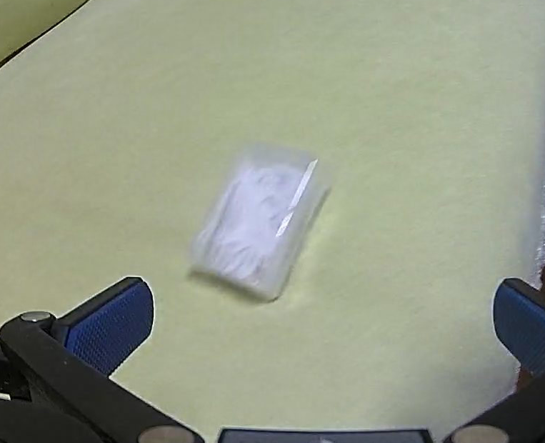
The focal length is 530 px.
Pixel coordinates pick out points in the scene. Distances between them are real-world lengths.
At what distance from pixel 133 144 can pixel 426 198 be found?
0.217 metres

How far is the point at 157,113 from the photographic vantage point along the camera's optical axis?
0.401m

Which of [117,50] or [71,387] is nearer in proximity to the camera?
[71,387]

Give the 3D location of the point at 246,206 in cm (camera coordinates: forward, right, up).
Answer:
(29.8, -1.4, 0.8)

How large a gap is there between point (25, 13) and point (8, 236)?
361 millimetres

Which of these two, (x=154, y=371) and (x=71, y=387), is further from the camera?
(x=154, y=371)

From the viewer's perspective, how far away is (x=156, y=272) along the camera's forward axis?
0.298 metres

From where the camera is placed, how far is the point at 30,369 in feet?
0.268

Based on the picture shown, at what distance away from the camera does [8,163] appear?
0.427 m

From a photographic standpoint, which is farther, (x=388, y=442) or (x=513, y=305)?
(x=513, y=305)

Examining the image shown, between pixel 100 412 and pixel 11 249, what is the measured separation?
1.054ft

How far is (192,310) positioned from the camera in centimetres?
27.3

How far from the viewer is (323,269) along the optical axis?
26.7 cm

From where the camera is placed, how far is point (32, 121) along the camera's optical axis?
1.509ft

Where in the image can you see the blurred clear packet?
(261, 230)

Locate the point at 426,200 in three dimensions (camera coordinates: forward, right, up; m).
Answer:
(0.280, 0.082, 0.011)

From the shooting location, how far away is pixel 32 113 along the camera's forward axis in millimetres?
470

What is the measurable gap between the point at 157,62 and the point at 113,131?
3.54 inches
